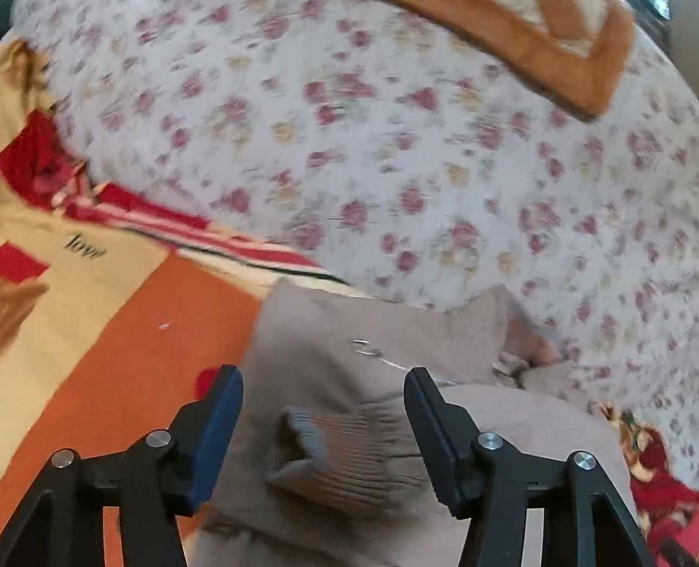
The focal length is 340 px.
* **nearer item, pixel (194, 102) vs pixel (214, 415):** pixel (214, 415)
* **pixel (166, 79)–pixel (214, 415) distance:** 36 cm
* **lens-to-pixel (535, 167) distance:** 32 cm
* **closer one (pixel (38, 411), pixel (396, 159)):** pixel (38, 411)
